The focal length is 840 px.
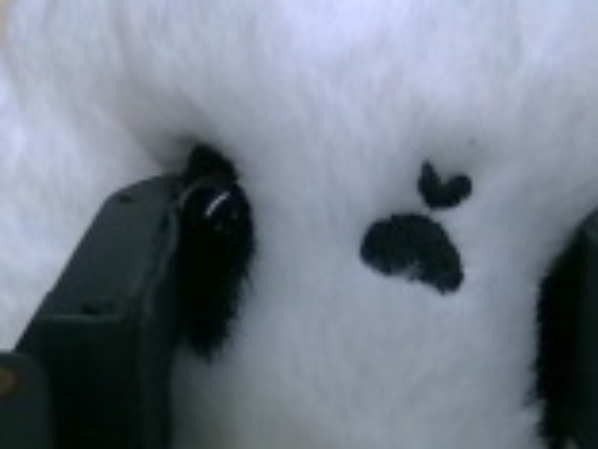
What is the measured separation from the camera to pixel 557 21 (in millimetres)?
85

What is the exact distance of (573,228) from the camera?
0.09 meters

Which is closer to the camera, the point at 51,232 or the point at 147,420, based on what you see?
the point at 147,420

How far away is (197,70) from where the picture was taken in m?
0.09

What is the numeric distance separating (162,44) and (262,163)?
0.02 m

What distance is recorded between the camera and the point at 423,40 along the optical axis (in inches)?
3.29

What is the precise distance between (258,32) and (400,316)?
0.03 metres

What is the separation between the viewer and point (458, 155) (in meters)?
0.09

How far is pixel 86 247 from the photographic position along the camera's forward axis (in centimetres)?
8.5

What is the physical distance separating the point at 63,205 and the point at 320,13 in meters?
0.04

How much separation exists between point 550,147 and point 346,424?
3.6 centimetres

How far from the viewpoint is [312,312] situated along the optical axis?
0.09 meters

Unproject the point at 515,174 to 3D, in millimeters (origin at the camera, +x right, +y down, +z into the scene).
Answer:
(22, -5, 87)

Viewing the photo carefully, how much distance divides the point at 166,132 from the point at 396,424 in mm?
42

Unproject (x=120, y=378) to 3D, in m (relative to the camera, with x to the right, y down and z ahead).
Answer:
(-0.015, 0.013, 0.072)

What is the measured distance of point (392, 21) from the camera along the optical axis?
87mm

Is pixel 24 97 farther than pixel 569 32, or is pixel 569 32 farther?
pixel 24 97

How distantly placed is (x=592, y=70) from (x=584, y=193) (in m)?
0.01

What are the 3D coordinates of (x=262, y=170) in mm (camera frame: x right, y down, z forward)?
(-4, -6, 89)

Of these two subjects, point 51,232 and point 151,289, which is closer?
point 151,289

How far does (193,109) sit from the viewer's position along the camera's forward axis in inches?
3.65
